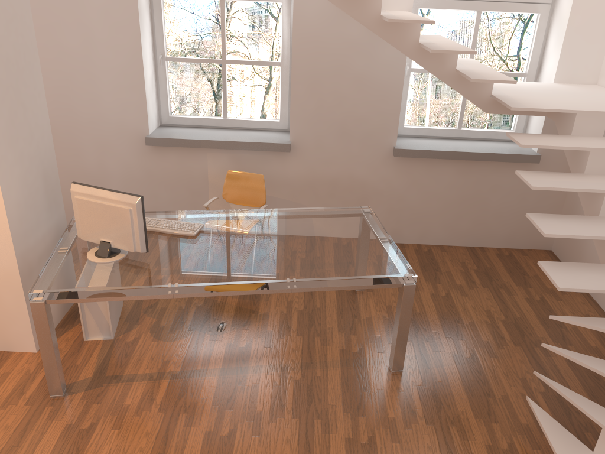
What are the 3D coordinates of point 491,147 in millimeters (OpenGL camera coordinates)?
(1780, 749, -4941)

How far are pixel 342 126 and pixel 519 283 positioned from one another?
2.11 m

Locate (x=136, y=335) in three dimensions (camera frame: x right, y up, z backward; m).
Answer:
(-1.20, -0.78, -3.77)

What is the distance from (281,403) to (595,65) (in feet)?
12.6

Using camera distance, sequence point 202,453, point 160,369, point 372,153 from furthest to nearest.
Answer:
point 372,153 > point 160,369 > point 202,453

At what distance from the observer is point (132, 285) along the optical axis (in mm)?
2987

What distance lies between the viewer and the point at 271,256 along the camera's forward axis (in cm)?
336

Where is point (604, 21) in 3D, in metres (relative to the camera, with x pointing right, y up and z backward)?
(2.52, 1.71, -4.36)

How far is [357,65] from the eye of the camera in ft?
15.0

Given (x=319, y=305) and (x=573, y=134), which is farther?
(x=319, y=305)

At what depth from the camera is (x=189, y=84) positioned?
6736mm

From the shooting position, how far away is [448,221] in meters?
5.17

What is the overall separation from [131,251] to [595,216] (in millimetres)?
2879

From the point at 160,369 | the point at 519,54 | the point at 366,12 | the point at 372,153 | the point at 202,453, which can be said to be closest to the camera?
the point at 202,453

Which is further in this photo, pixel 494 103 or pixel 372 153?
pixel 372 153

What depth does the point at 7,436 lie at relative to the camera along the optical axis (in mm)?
2914

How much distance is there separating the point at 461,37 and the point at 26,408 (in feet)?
19.5

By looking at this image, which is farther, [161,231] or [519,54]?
[519,54]

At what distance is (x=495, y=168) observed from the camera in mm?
4923

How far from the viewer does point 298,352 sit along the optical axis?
3669 mm

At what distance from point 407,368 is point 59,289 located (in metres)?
2.25

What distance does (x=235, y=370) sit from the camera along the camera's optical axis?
3473mm

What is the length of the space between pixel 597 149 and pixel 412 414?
2.06 metres
